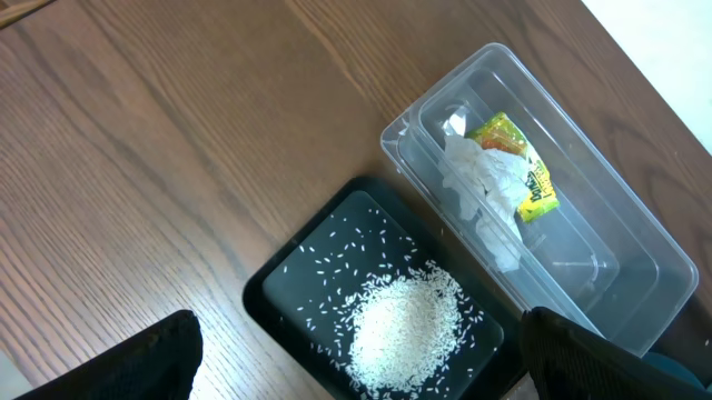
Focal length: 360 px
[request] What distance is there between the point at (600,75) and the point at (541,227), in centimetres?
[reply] Around 24.2 cm.
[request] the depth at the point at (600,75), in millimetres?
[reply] Estimated at 497 mm.
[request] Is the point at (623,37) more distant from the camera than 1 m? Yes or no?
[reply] no
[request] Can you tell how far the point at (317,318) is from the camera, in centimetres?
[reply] Depth: 38.8 cm.
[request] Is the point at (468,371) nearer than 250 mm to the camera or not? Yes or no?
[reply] no
